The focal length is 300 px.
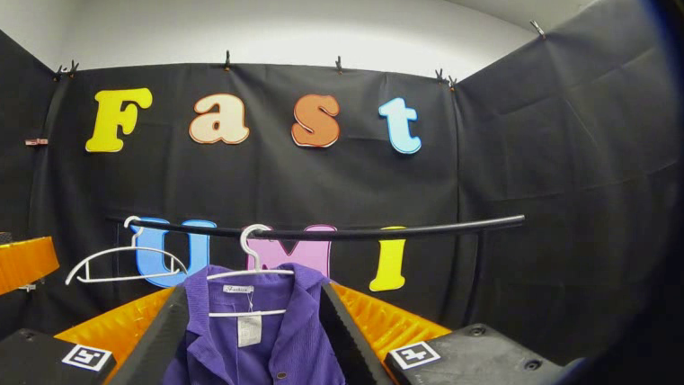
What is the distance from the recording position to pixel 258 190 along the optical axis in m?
0.99

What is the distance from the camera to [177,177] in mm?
894

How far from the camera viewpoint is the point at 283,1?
1.70m

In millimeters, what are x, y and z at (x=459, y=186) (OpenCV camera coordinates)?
(563, -13, 1278)

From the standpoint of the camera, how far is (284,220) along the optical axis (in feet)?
3.28

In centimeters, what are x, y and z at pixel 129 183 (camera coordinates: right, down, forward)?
(-74.8, -1.8, 82.3)

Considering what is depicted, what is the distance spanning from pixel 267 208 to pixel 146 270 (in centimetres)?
50.6

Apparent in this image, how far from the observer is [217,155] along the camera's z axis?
0.96m

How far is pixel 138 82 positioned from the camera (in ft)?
2.86

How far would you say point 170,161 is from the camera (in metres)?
0.89

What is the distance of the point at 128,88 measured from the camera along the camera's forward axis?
85.1 cm

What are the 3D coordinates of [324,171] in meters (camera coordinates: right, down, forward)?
(-0.064, -0.090, 1.085)

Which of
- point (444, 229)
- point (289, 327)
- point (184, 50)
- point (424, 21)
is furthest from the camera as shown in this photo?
point (424, 21)

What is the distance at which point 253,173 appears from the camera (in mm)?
996

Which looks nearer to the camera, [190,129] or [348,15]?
[190,129]

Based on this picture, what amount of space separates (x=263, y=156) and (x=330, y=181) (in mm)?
270

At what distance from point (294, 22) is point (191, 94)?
1202 millimetres

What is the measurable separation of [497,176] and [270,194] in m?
0.98

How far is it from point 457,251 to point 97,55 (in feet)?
8.05

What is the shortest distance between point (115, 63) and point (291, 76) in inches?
48.85

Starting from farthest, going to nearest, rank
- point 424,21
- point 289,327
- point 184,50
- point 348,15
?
point 424,21
point 348,15
point 184,50
point 289,327

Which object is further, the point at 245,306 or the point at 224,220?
the point at 224,220

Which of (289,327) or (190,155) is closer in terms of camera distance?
(289,327)
